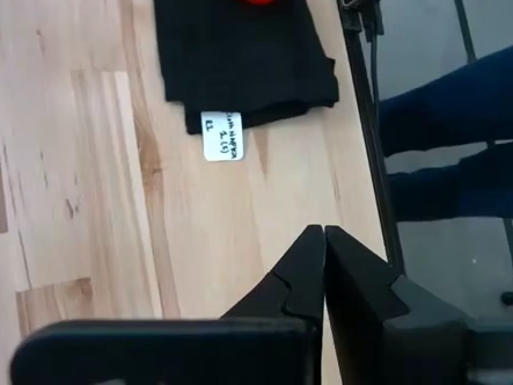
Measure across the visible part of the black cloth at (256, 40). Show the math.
Real size ≈ 14.5 cm
Endpoints: (158, 52), (315, 33)
Size in pixels = √((315 - 158)² + (52 - 33)²) = 158 px
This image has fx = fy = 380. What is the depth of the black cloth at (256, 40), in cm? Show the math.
Distance from the camera = focal length × real size / size in pixels = 380 × 14.5 / 158 = 34.9 cm
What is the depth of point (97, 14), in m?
0.295
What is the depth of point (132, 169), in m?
0.289
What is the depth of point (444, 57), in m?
1.884
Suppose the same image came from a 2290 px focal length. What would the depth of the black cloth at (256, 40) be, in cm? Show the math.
Distance from the camera = focal length × real size / size in pixels = 2290 × 14.5 / 158 = 210.2 cm
